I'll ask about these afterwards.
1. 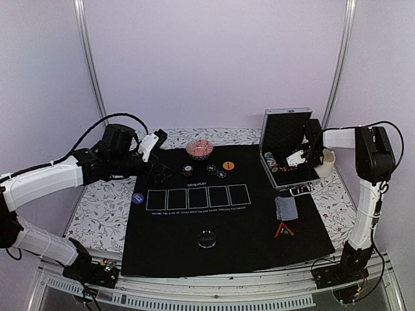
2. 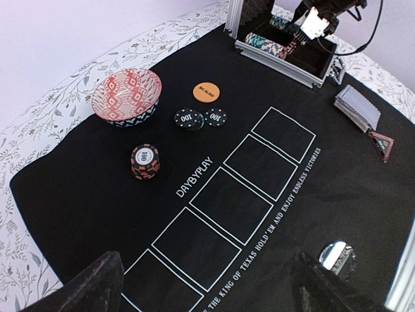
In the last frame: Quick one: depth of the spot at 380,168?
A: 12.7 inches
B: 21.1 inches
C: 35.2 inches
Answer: A
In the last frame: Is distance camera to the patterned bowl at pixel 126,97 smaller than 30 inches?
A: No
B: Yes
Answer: B
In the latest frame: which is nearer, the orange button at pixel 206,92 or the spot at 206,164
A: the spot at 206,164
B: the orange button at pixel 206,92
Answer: A
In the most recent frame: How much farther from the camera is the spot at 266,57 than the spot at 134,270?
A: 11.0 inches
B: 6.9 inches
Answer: B
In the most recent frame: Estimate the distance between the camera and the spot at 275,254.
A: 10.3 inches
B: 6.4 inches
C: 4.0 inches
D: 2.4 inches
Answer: A
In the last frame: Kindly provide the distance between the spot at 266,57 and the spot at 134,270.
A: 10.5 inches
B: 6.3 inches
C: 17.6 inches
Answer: C
